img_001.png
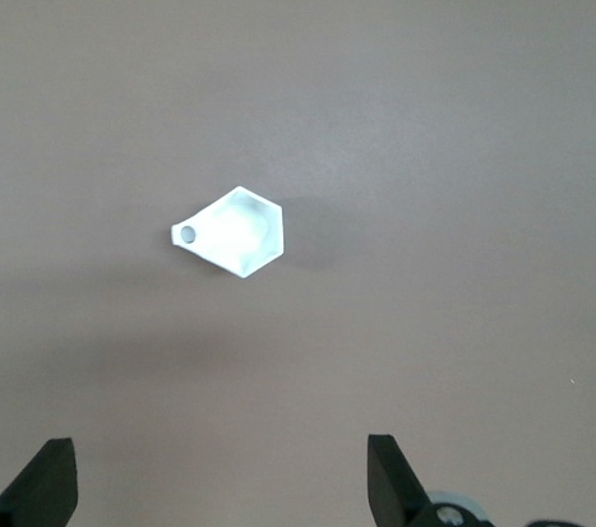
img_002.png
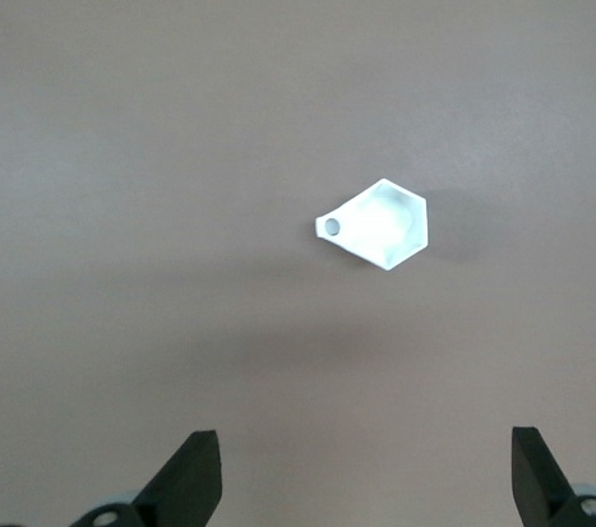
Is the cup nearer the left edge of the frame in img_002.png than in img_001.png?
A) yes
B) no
B

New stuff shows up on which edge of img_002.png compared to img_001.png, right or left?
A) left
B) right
A

